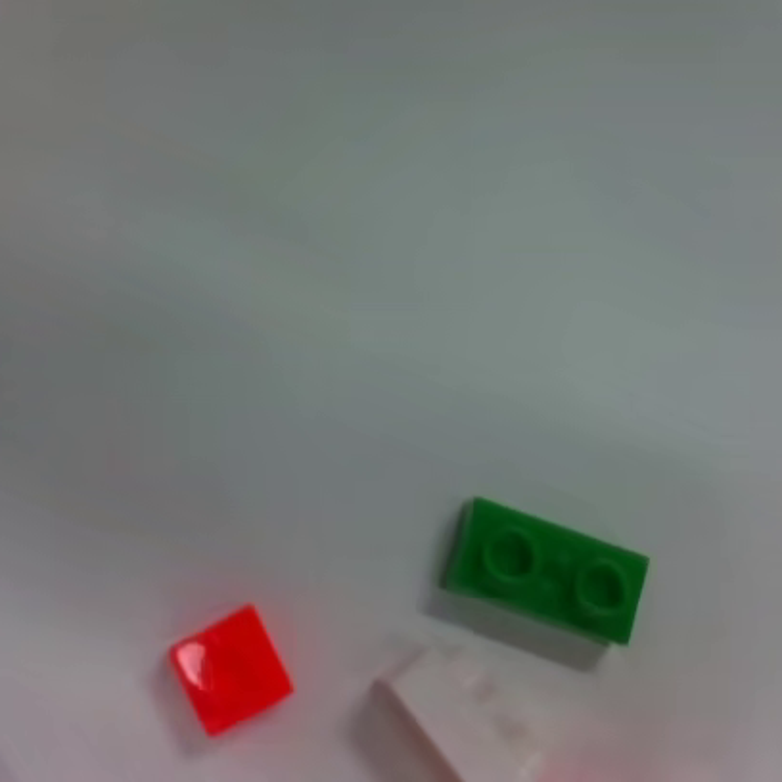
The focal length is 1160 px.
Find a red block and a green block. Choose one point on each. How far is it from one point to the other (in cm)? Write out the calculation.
Red block: pixel (229, 667), depth: about 18.9 cm
Green block: pixel (514, 560), depth: about 19.5 cm
Gap in the image plane: about 5.0 cm
Depth gap = 19.5 - 18.9 = 0.6 cm
Total distance = sqrt(gap in the image plane^2 + depth gap^2) = sqrt(5.0^2 + 0.6^2) = 5.0 cm
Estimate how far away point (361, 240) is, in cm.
21.4
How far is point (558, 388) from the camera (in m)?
0.212
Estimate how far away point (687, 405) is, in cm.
21.3
